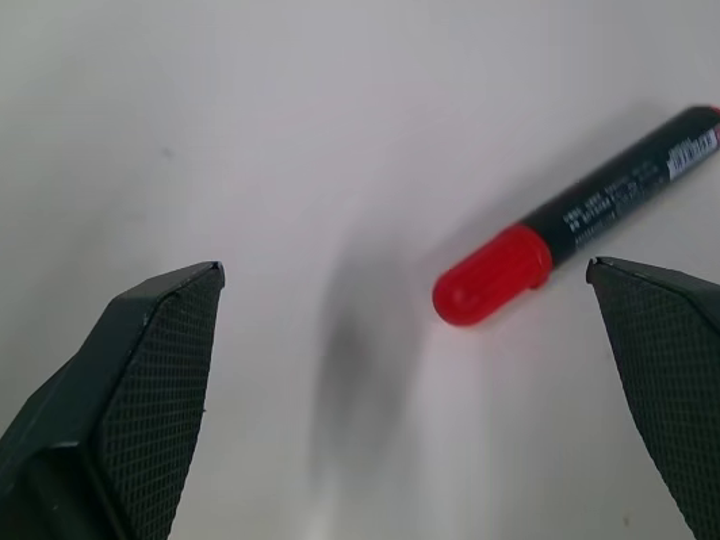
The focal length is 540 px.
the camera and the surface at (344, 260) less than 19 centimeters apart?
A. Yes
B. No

A

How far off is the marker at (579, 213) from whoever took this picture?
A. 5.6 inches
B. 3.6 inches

A

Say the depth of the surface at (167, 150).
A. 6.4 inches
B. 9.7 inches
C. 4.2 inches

A

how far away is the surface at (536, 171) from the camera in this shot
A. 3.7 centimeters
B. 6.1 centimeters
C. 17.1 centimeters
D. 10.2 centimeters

C

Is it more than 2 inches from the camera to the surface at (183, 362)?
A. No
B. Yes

B

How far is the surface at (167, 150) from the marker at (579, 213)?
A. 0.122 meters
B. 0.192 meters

A

